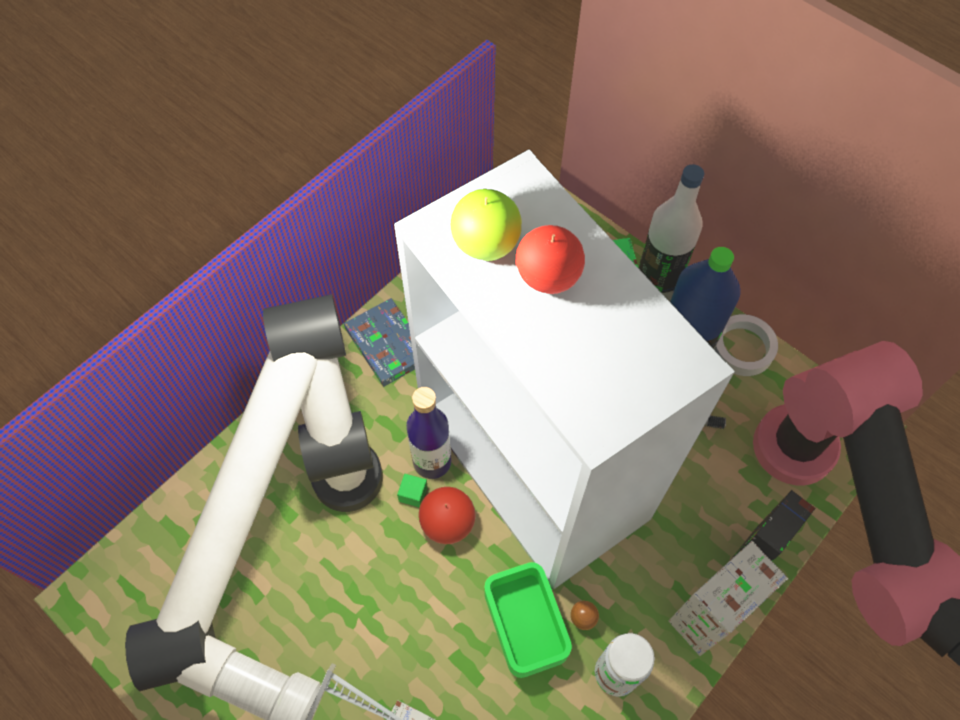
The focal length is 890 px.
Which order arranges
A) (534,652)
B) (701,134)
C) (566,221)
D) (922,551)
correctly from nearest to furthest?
(566,221)
(922,551)
(534,652)
(701,134)

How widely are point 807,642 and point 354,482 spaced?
1.295 meters

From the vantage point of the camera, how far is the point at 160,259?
2546 millimetres

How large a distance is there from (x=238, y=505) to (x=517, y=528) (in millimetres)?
421

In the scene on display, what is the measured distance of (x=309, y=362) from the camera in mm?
1125

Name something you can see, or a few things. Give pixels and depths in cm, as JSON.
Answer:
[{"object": "tray", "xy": [527, 619], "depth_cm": 126.9}]

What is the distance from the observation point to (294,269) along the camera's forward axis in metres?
1.448

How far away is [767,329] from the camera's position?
1463 millimetres

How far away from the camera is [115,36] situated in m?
2.951

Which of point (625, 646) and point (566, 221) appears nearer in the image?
point (566, 221)

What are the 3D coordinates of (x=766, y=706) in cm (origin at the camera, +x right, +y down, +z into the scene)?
(64.1, 77.5, 199.9)

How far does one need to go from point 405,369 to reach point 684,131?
617 mm

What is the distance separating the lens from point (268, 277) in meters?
1.404

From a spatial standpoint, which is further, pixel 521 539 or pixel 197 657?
pixel 521 539

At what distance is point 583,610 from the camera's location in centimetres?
123.9

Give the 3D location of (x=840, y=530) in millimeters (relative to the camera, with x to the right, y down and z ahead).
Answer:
(881, 417, 2185)

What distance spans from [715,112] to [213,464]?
0.965 metres

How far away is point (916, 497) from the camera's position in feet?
3.585
